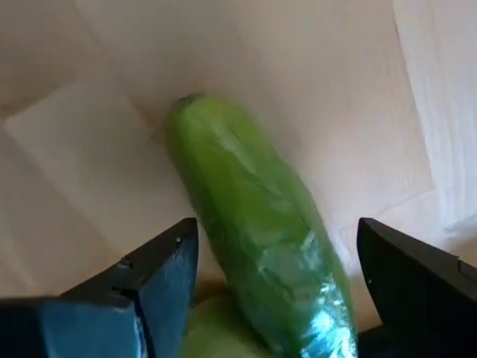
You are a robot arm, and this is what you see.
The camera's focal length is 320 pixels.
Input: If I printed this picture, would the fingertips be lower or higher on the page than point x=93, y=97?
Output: lower
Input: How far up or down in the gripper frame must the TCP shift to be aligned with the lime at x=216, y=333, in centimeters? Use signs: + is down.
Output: 5.4
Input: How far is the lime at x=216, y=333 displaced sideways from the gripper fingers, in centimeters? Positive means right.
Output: -2.5
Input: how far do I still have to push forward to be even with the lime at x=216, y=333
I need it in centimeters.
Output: 0.9
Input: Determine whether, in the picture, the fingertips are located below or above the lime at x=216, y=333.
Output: above
